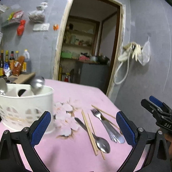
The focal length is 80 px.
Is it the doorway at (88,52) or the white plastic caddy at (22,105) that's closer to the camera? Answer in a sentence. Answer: When the doorway at (88,52) and the white plastic caddy at (22,105) are compared by distance to the camera, the closer is the white plastic caddy.
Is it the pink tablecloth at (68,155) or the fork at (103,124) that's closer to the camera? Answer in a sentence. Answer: When the pink tablecloth at (68,155) and the fork at (103,124) are compared by distance to the camera, the closer is the pink tablecloth.
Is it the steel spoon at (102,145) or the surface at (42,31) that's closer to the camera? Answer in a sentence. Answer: When the steel spoon at (102,145) and the surface at (42,31) are compared by distance to the camera, the closer is the steel spoon at (102,145).
